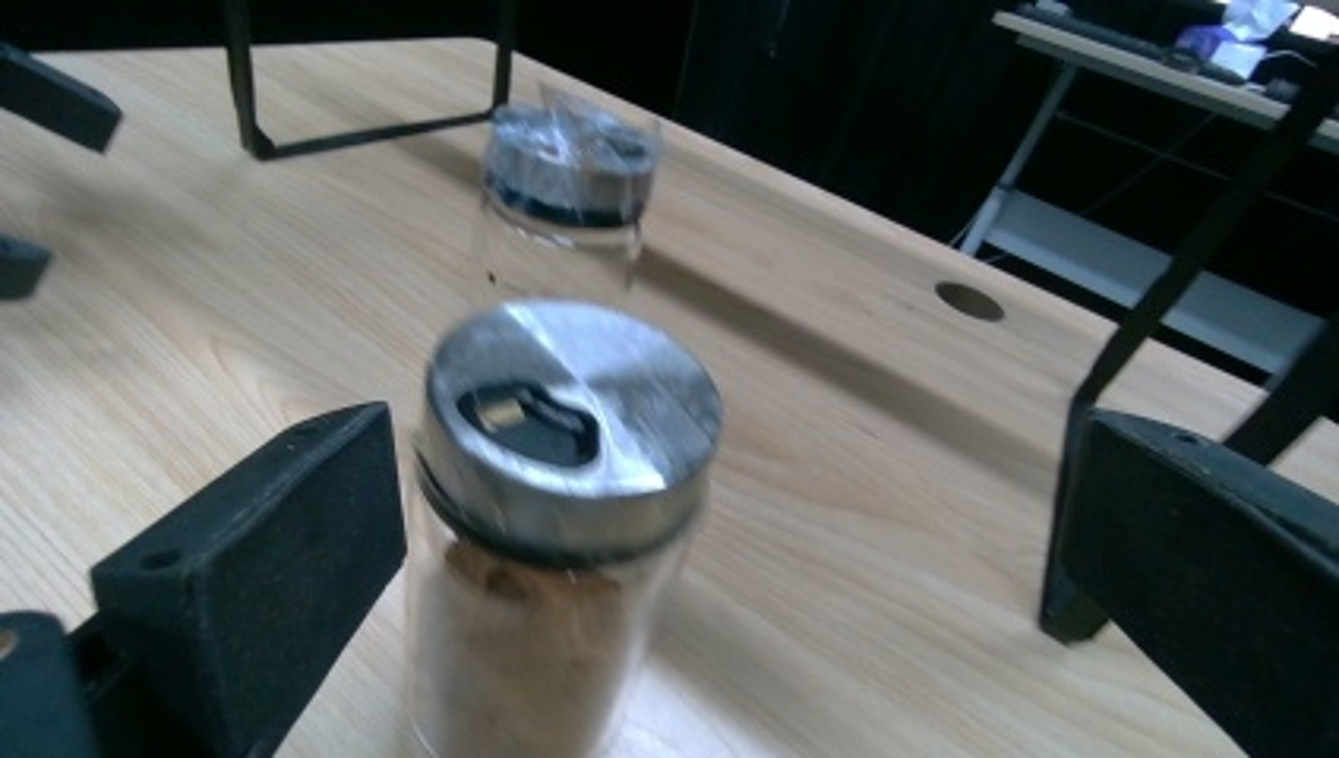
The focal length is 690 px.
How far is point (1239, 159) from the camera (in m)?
1.505
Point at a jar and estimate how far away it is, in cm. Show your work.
Location: (570, 162)
Opposite edges: (485, 196), (639, 216)
Span in the image = √((639 - 485)² + (216 - 196)²) = 155 px
Actual span ≈ 4.9 cm
Depth = focal length · actual span / span in the image = 690 · 4.9 / 155 = 21.8 cm
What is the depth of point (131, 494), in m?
0.206
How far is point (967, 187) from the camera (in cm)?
194.6
